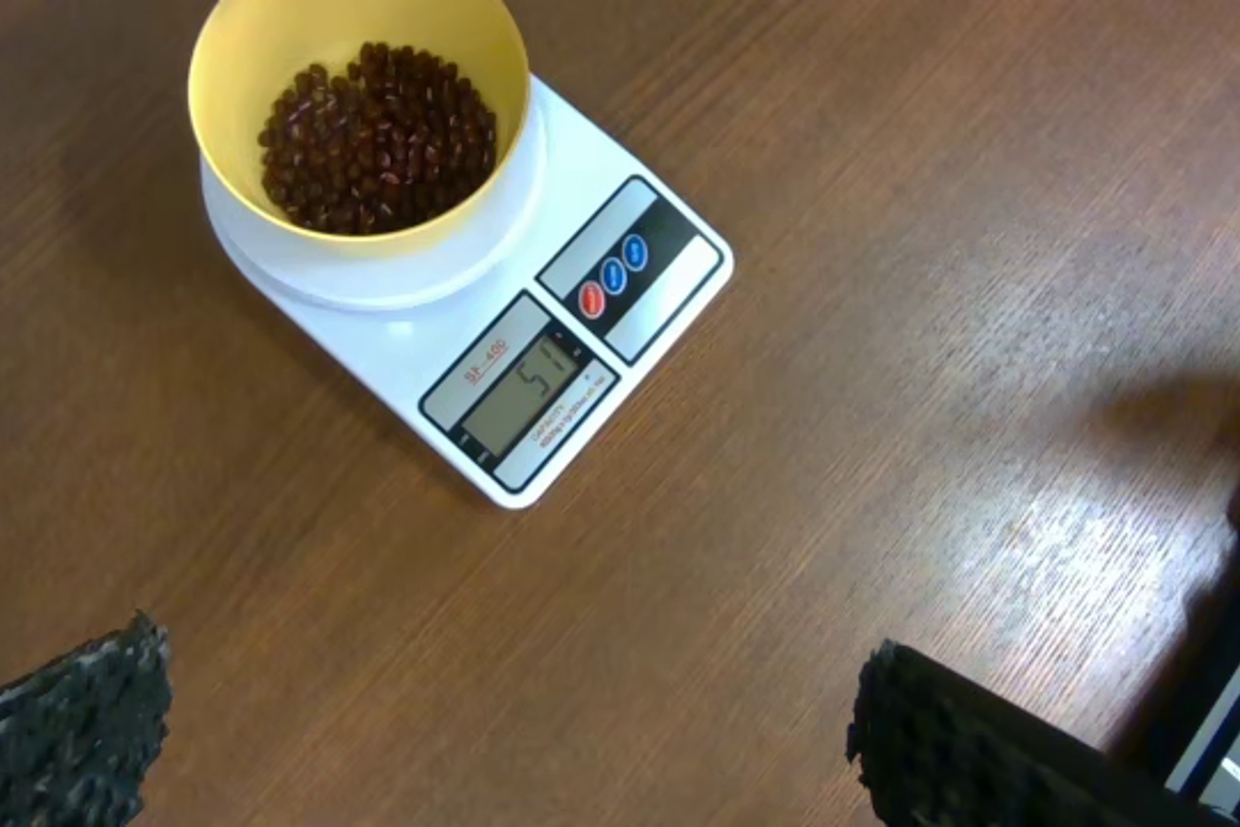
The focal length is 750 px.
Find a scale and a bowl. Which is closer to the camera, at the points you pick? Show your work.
Scale: pixel (527, 320), depth ≈ 31.2 cm
Bowl: pixel (265, 35), depth ≈ 28.2 cm
Comparison: 28.2 < 31.2
Answer: bowl
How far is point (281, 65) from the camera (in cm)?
29.6
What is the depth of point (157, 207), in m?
0.337
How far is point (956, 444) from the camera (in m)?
0.333
